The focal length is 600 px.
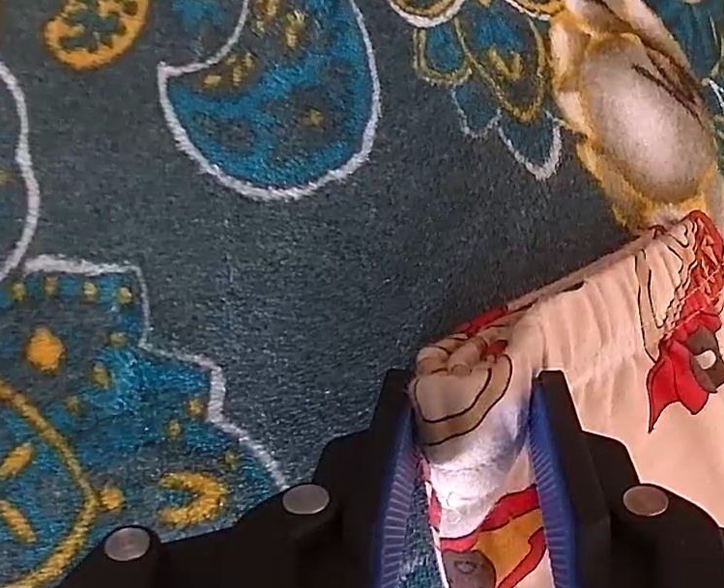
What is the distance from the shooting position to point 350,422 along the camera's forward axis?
127 millimetres

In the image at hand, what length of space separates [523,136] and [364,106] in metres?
0.048

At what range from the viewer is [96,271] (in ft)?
0.367

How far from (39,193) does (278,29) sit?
6.8cm

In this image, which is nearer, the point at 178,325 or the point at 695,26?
the point at 178,325

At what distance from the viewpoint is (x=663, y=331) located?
136 mm

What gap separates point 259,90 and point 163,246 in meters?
0.042

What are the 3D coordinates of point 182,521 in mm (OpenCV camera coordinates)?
(-37, 46, 110)

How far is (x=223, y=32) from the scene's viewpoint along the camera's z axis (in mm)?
128

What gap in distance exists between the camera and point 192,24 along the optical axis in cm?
12.5

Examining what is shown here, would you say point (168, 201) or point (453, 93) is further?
point (453, 93)

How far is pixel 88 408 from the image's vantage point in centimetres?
10.7

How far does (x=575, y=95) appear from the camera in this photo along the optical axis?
169 mm

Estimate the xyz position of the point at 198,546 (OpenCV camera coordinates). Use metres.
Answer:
(-0.024, 0.035, 0.076)

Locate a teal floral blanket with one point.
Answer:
(226, 14)

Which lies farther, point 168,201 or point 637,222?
point 637,222

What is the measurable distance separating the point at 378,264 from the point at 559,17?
108 millimetres

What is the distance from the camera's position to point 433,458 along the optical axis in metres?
0.113
